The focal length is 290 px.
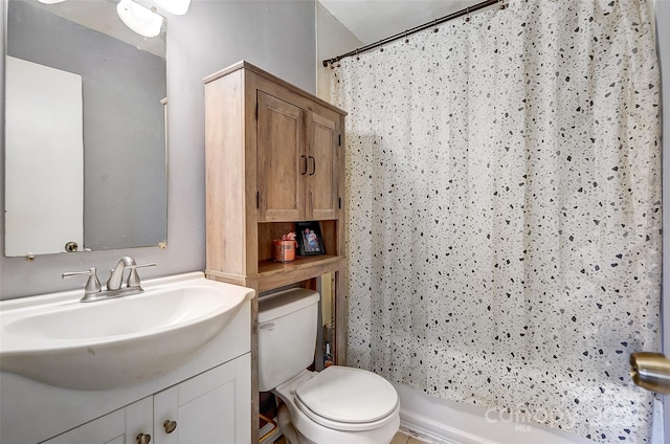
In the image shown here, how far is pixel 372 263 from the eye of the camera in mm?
1771

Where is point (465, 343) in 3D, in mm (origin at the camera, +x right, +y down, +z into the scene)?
(684, 640, 1512)

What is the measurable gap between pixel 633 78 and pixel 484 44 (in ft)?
2.01

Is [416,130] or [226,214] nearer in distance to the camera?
[226,214]

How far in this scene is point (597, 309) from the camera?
4.04 feet

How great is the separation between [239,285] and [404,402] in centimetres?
131

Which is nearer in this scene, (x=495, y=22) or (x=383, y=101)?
(x=495, y=22)

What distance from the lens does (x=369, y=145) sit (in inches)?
70.0

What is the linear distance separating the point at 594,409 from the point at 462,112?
4.83 ft

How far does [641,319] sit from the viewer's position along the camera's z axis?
45.4 inches

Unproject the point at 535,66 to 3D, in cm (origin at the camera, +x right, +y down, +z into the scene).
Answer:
(93, -72, 133)

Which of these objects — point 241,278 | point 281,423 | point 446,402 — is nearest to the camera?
point 241,278

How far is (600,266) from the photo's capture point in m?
1.22

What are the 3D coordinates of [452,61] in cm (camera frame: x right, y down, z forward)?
(62, -84, 151)

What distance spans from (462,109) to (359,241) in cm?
92

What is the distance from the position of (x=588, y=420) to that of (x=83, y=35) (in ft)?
8.07

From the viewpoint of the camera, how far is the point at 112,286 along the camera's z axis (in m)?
0.94

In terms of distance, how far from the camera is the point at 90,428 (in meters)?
0.67

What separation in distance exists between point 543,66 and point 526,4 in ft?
1.00

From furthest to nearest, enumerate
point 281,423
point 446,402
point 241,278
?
point 446,402
point 281,423
point 241,278

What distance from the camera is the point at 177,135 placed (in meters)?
1.18

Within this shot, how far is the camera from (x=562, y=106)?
1287 millimetres
